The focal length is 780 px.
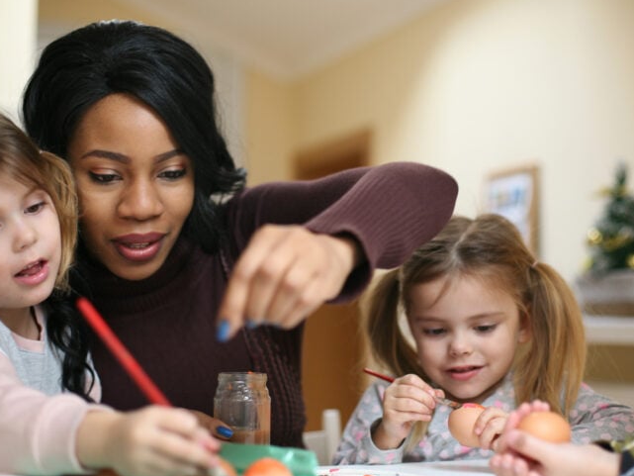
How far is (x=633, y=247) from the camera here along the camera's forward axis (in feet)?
7.26

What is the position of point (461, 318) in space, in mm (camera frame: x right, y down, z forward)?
(228, 126, 1220)

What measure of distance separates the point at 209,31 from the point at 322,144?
0.86 meters

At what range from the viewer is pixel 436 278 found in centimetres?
127

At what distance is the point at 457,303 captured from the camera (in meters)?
1.23

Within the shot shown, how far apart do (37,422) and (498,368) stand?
2.57 ft

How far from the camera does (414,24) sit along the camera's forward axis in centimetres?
358

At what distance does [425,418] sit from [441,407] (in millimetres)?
214

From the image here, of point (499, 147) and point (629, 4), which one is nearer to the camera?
point (629, 4)

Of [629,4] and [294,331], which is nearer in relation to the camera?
[294,331]

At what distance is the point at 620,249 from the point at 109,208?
1.65 m

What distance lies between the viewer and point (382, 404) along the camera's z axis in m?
1.22

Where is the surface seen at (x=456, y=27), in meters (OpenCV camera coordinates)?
(0.59, -0.89, 3.28)

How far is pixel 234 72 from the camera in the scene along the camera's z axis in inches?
169

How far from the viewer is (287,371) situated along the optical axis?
4.06 feet

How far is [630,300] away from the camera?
2.16 m

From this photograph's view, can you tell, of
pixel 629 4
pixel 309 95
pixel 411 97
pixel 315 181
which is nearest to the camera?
pixel 315 181

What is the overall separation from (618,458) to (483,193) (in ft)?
8.02

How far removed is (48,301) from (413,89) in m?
2.74

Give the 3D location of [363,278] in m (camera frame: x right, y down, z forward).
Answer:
(0.05, 0.04, 0.77)

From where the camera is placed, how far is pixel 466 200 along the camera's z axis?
227 cm

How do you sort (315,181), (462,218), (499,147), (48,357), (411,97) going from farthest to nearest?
(411,97), (499,147), (462,218), (315,181), (48,357)

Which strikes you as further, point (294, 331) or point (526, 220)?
point (526, 220)
